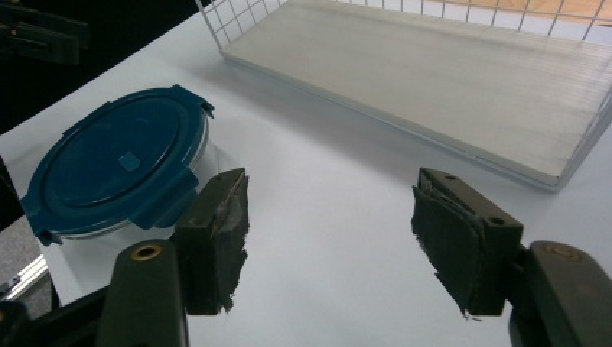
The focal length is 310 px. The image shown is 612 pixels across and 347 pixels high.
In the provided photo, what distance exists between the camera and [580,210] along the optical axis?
20.2cm

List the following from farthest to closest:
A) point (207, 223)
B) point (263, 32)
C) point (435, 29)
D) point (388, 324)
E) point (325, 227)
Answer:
point (263, 32) > point (435, 29) > point (325, 227) > point (388, 324) > point (207, 223)

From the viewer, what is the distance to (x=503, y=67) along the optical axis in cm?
27.5

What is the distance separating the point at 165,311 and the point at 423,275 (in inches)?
7.32

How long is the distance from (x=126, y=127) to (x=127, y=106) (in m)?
0.035

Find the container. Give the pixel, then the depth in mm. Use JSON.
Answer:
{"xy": [114, 169], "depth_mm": 230}

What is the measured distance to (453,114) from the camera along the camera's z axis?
257mm

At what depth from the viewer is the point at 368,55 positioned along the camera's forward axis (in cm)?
33.1

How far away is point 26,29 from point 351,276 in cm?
31.8

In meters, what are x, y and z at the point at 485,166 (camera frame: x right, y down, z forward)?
(0.137, -0.005, 0.237)

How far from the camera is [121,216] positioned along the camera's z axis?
0.669 ft

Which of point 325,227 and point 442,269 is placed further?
point 325,227

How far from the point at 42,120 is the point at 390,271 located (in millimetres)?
503

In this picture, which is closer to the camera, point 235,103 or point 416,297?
point 416,297

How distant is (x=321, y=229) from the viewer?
0.789 ft

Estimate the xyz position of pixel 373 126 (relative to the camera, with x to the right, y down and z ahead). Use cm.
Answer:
(6.3, -4.3, 29.0)

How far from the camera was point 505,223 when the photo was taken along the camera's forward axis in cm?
6.9

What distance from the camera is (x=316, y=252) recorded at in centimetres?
23.0
